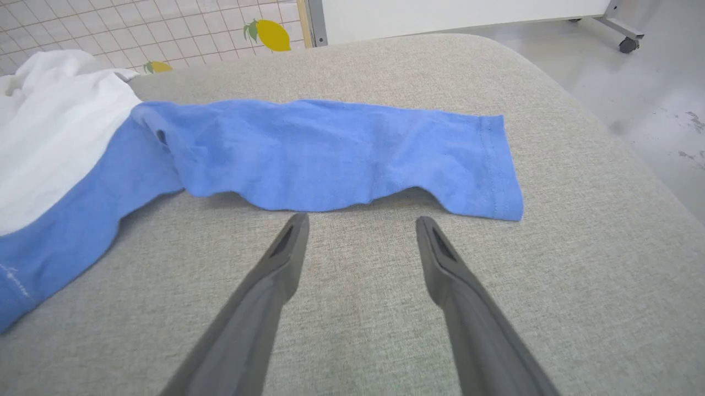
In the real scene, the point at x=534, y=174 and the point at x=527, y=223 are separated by 4.9 centimeters, point to point.
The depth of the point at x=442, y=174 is 18.8 centimeters.
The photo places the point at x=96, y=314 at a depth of 14.6 centimeters.
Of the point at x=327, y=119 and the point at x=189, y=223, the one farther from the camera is the point at x=327, y=119.
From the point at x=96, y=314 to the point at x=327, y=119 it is 19.5 centimeters.
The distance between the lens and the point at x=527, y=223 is 17.9 centimeters.
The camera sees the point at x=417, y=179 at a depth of 18.0 centimeters.
